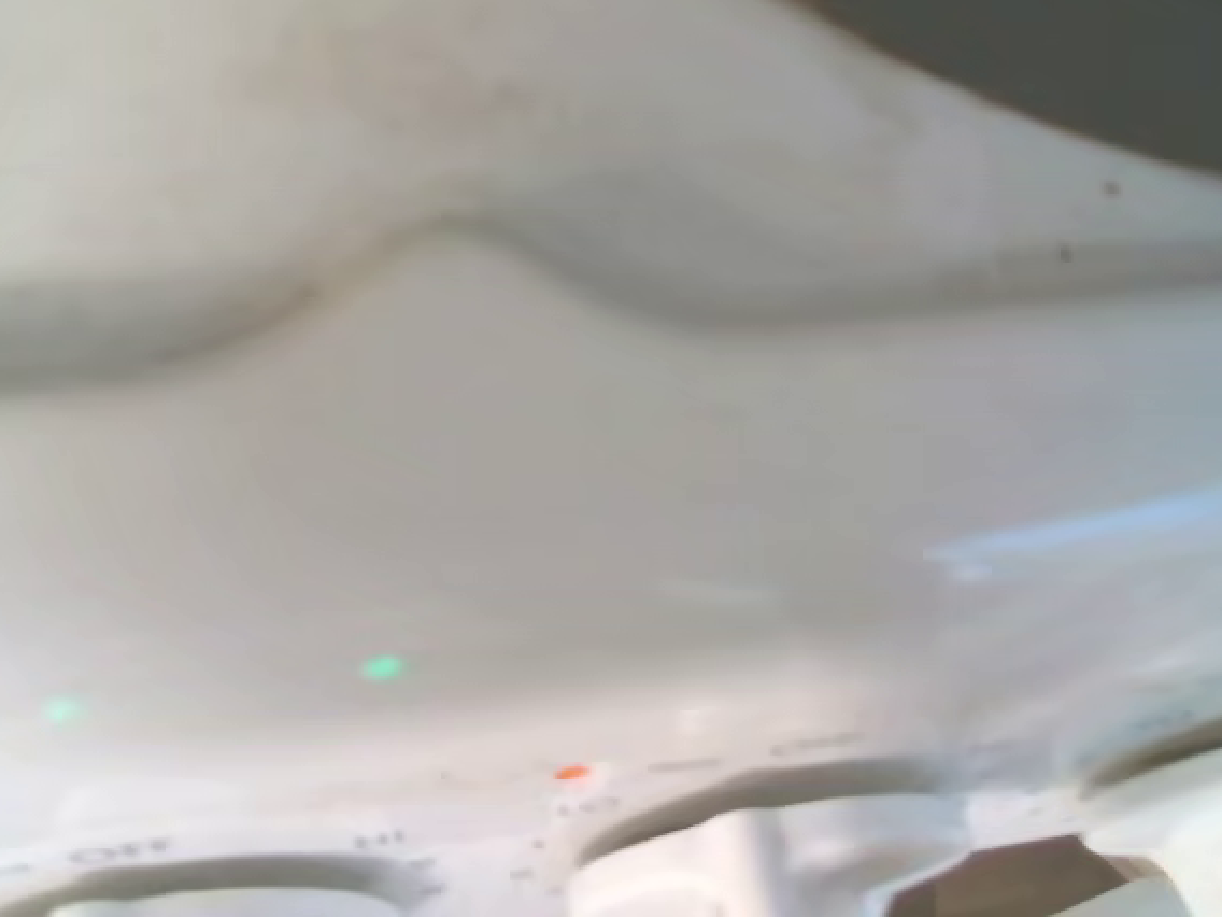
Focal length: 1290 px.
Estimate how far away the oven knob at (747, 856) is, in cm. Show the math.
True span ≈ 4.3 cm
Endpoints: (601, 856), (962, 856)
Span in the image = 962 - 601 = 361 px
Distance = focal length * true span / span in the image = 1290 * 4.3 / 361 = 15.4 cm
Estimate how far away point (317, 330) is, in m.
0.100
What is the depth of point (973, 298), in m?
0.116
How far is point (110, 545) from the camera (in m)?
0.096
